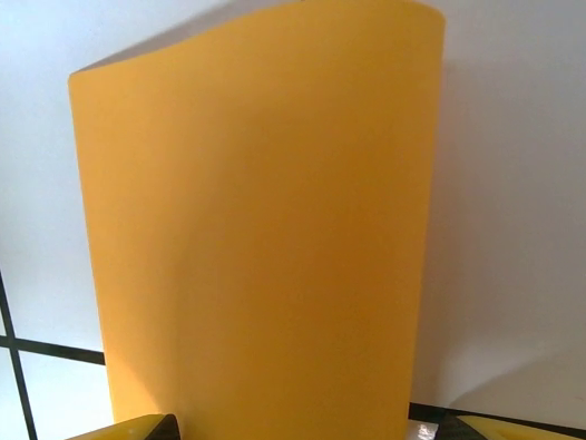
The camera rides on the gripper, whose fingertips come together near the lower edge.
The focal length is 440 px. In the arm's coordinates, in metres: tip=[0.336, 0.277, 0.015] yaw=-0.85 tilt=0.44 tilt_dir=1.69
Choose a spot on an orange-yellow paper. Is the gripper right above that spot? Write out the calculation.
Orange-yellow paper: pixel (254, 155)
Spot straight below the gripper: (317, 429)
Error right in the image ≈ -0.012 m
Error up in the image ≈ 0.057 m
Image right, in the arm's axes = (cos(yaw), sin(yaw)) = (cos(-0.85), sin(-0.85)) = (0.660, -0.751)
Image up, in the arm's axes = (-sin(yaw), cos(yaw)) = (0.751, 0.660)
Move = error right × image right + error up × image up = -0.012 × (0.660, -0.751) + 0.057 × (0.751, 0.660) = (0.035, 0.047) m
Goal = tip + move = (0.336, 0.277) + (0.035, 0.047) = (0.371, 0.324) m
Distance to move = √(0.035² + 0.047²) = 0.059 m
Lined up (within 0.02 m)? 0.059 ≥ 0.02, so no
